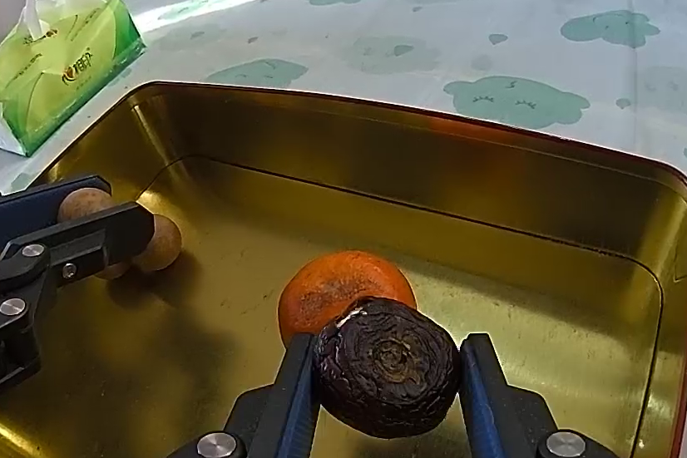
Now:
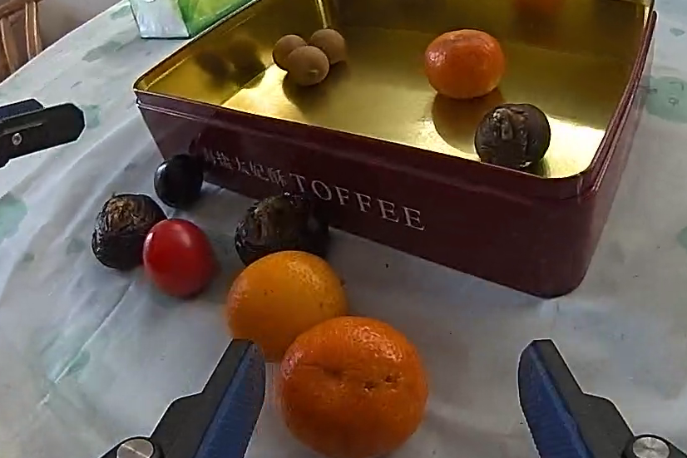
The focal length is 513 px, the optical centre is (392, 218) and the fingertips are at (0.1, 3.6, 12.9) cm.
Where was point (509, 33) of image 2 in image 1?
[439, 195]
